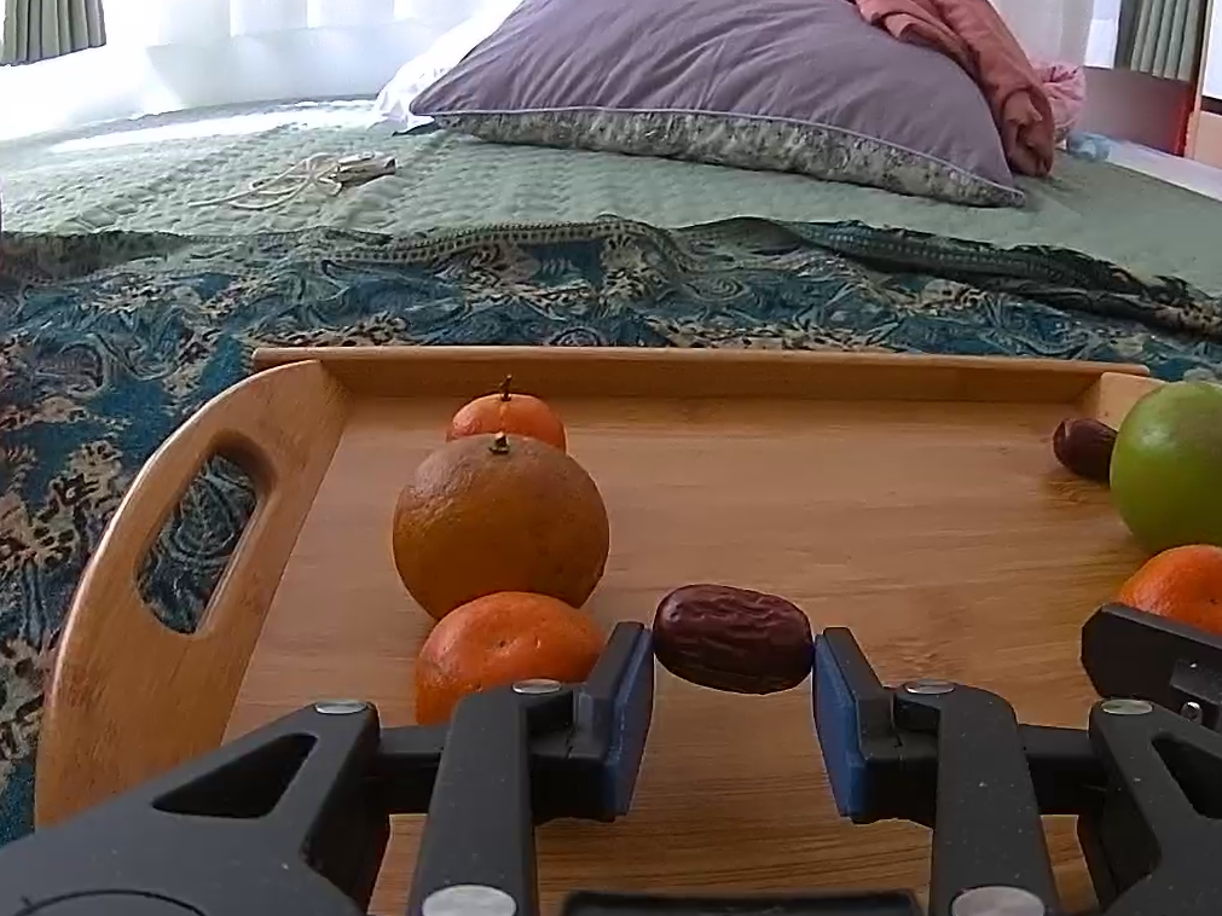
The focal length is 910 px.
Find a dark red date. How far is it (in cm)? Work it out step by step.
Position in the image: (733, 638)
Opposite edges: (725, 692), (740, 588)
Size in the image = √((740 − 725)² + (692 − 588)²) = 105 px
Actual size ≈ 1.9 cm
Depth = focal length × actual size ÷ size in the image = 910 × 1.9 ÷ 105 = 16.5 cm
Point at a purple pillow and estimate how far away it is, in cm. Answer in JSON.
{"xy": [720, 71], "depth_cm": 90.9}
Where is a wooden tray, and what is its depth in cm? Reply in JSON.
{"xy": [138, 635], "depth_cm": 16.2}
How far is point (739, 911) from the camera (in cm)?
6.2
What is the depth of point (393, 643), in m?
0.20
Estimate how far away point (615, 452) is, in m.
0.30
